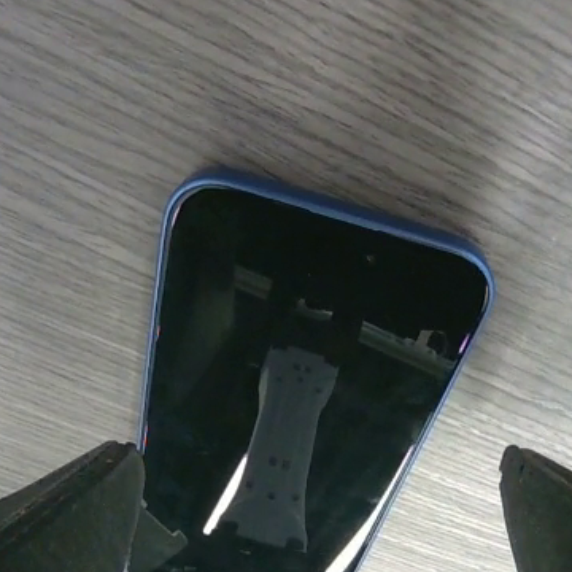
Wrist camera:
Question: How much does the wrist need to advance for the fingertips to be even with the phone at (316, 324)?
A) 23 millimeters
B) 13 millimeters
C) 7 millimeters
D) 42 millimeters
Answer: A

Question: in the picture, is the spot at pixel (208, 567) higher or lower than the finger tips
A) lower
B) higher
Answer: A

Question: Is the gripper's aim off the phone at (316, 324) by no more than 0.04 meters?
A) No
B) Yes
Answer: B

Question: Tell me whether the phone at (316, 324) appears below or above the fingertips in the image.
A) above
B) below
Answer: A

